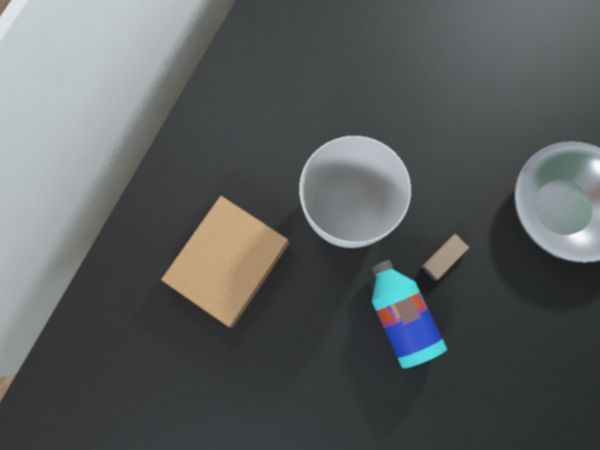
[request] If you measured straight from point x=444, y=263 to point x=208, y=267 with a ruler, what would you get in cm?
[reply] 36
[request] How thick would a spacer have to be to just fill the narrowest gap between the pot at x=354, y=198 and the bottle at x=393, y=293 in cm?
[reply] 3
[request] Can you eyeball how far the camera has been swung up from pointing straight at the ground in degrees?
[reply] 11
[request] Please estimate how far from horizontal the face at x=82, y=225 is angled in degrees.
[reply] 90
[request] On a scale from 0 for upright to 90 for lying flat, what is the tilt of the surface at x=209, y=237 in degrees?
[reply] 90
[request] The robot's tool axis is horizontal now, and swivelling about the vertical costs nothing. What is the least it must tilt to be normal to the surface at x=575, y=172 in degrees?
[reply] 58
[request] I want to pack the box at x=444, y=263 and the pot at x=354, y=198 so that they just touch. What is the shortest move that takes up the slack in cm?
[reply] 8
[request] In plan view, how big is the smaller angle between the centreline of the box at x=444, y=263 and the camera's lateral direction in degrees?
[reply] 44
